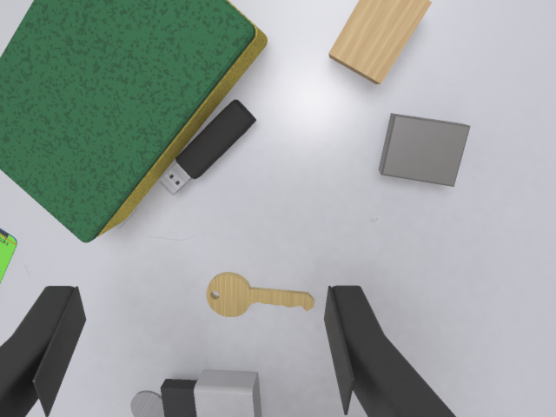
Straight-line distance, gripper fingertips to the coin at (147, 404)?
approx. 121 mm

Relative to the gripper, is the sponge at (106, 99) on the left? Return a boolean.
true

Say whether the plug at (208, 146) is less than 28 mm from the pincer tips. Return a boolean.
false

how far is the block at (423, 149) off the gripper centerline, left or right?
right: 76 mm

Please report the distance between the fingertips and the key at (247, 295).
approx. 67 mm

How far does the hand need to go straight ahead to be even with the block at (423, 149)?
approx. 48 mm

